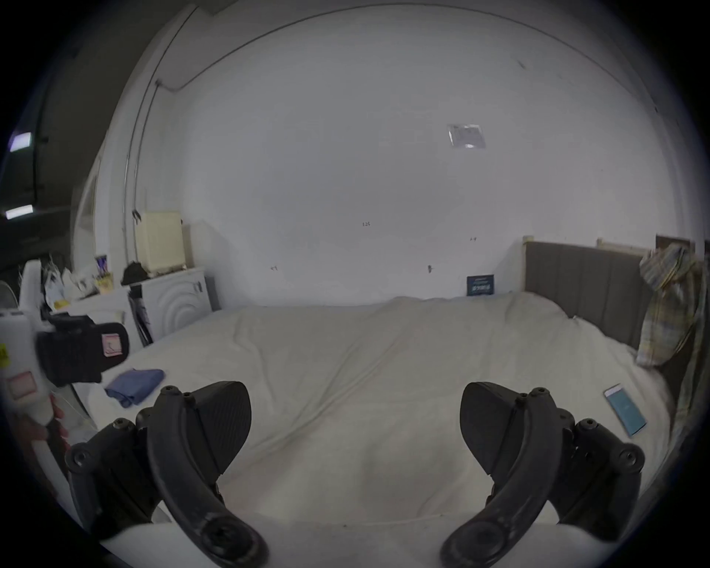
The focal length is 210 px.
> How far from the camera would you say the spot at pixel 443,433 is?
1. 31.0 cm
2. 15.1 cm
1
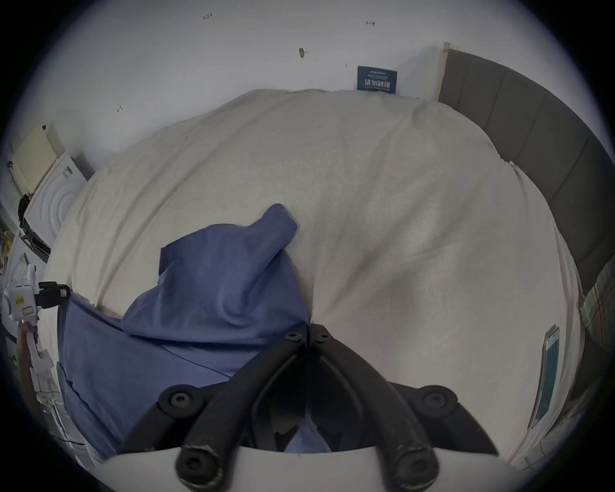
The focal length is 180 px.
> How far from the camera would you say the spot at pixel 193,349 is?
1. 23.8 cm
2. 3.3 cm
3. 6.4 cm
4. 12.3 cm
4
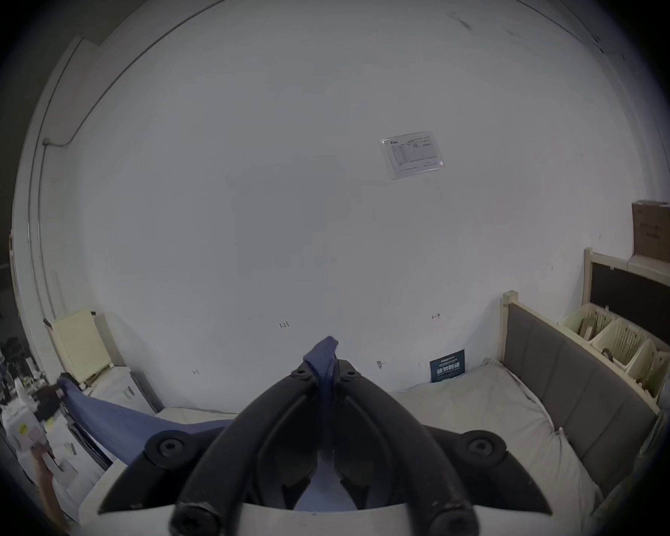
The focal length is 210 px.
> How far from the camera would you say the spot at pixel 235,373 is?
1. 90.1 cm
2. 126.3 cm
1
